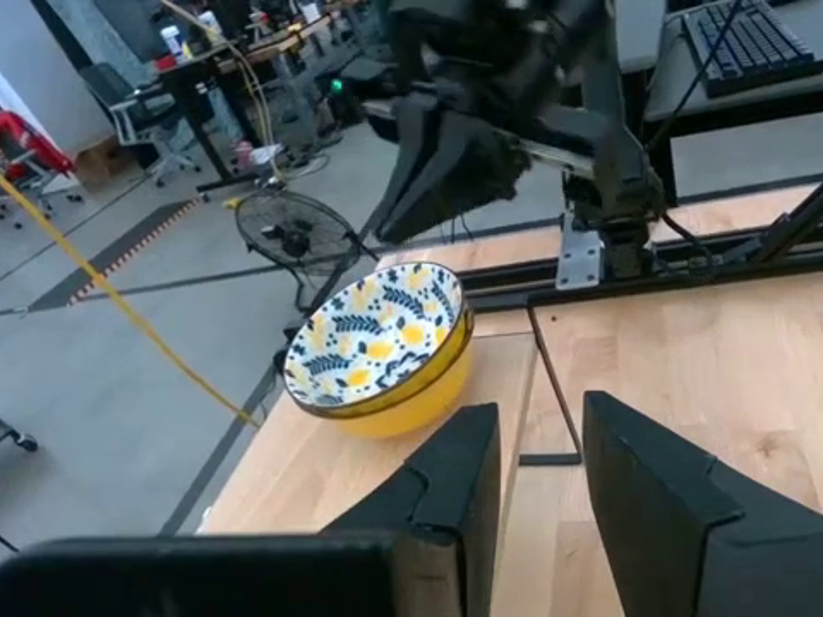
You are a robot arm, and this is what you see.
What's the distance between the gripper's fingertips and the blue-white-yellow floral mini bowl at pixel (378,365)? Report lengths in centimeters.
Approx. 26.9 centimeters
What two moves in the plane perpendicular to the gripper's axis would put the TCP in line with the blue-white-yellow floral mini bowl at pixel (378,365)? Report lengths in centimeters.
Left 8.0 centimeters; down 10.1 centimeters
